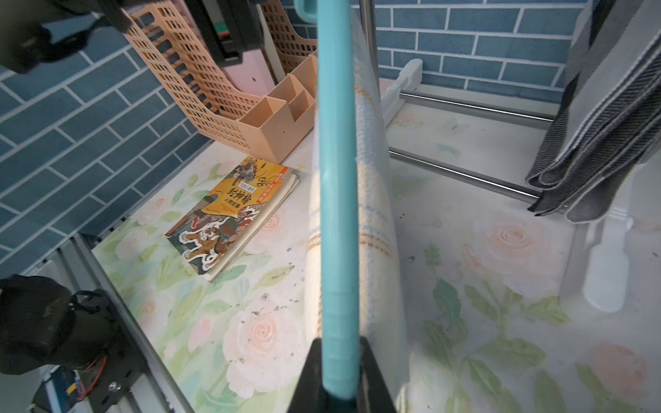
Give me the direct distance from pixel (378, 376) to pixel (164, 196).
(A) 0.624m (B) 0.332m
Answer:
A
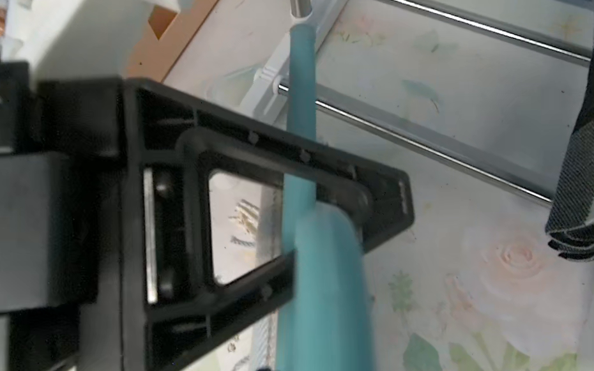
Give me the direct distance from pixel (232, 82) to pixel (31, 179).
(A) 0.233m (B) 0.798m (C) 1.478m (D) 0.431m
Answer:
D
